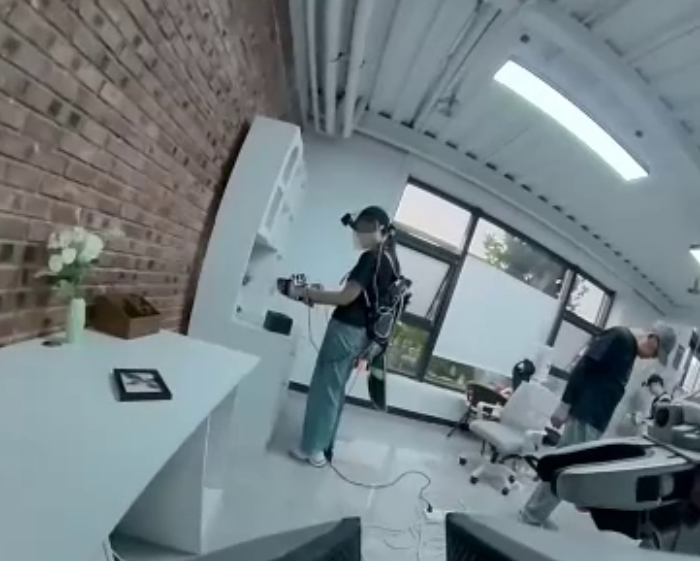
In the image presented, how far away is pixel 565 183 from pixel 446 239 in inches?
55.52

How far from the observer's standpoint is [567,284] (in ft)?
11.303

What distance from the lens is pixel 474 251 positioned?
11.023ft

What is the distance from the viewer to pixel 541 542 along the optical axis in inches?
1.95

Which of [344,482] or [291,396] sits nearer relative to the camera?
[344,482]

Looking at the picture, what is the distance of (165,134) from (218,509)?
1557mm

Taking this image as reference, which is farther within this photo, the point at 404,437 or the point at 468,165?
the point at 468,165

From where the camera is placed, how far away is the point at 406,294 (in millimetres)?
1739

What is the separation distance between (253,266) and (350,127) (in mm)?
1502

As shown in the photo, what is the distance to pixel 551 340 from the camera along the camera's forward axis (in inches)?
132.83

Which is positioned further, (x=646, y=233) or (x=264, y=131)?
(x=646, y=233)

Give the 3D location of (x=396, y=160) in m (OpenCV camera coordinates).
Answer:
(0.452, -1.271, 3.098)

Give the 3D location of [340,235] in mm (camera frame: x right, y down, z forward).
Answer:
(-98, -444, 3012)

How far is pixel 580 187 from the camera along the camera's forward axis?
2488 millimetres

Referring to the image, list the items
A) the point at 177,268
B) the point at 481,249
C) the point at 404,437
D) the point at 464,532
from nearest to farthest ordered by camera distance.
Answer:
the point at 464,532, the point at 177,268, the point at 404,437, the point at 481,249

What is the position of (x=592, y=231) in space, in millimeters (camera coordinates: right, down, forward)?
(2994, -817, 3085)

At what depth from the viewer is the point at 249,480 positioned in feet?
4.230

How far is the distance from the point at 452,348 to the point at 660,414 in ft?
10.922

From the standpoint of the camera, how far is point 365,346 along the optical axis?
5.459 ft

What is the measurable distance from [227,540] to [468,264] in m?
3.366

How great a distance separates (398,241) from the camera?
3282 mm

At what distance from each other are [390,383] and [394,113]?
2.778 m

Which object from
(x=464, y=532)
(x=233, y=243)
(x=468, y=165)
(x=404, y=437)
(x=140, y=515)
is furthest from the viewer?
(x=468, y=165)
